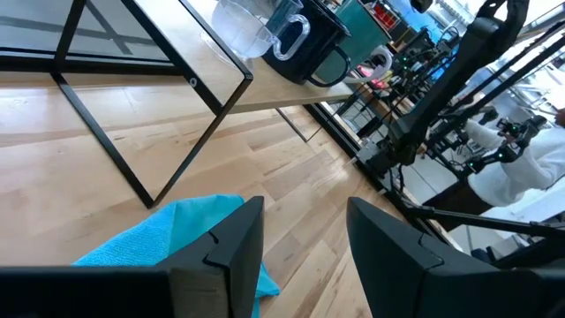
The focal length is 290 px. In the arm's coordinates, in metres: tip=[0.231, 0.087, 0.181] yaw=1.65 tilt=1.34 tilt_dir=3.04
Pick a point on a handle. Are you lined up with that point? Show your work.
Handle: pixel (340, 51)
Spot straight below the gripper: below the picture
Error right in the picture ≈ 0.067 m
Error up in the picture ≈ 0.316 m
Picture right, in the arm's axes = (cos(yaw), sin(yaw)) = (cos(1.65), sin(1.65)) = (-0.079, 0.997)
Picture up, in the arm's axes = (-sin(yaw), cos(yaw)) = (-0.997, -0.079)
Move = error right × picture right + error up × picture up = 0.067 × (-0.079, 0.997) + 0.316 × (-0.997, -0.079) = (-0.320, 0.042) m
Goal = tip + move = (0.231, 0.087) + (-0.320, 0.042) = (-0.089, 0.129) m
Length of the move = √((-0.320)² + 0.042²) = 0.323 m
Lined up (within 0.02 m)? 0.323 ≥ 0.02, so no
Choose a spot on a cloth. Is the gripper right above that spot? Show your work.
Cloth: pixel (142, 246)
Spot straight below the gripper: below the picture
Error right in the picture ≈ -0.034 m
Error up in the picture ≈ 0.067 m
Picture right, in the arm's axes = (cos(yaw), sin(yaw)) = (cos(1.65), sin(1.65)) = (-0.079, 0.997)
Picture up, in the arm's axes = (-sin(yaw), cos(yaw)) = (-0.997, -0.079)
Move = error right × picture right + error up × picture up = -0.034 × (-0.079, 0.997) + 0.067 × (-0.997, -0.079) = (-0.064, -0.039) m
Goal = tip + move = (0.231, 0.087) + (-0.064, -0.039) = (0.167, 0.048) m
Length of the move = √((-0.064)² + (-0.039)²) = 0.075 m
Lined up (within 0.02 m)? 0.075 ≥ 0.02, so no
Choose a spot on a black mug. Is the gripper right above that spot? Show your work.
Black mug: pixel (297, 69)
Spot straight below the gripper: below the picture
Error right in the picture ≈ 0.032 m
Error up in the picture ≈ 0.296 m
Picture right, in the arm's axes = (cos(yaw), sin(yaw)) = (cos(1.65), sin(1.65)) = (-0.079, 0.997)
Picture up, in the arm's axes = (-sin(yaw), cos(yaw)) = (-0.997, -0.079)
Move = error right × picture right + error up × picture up = 0.032 × (-0.079, 0.997) + 0.296 × (-0.997, -0.079) = (-0.298, 0.009) m
Goal = tip + move = (0.231, 0.087) + (-0.298, 0.009) = (-0.067, 0.096) m
Length of the move = √((-0.298)² + 0.009²) = 0.298 m
Lined up (within 0.02 m)? 0.298 ≥ 0.02, so no
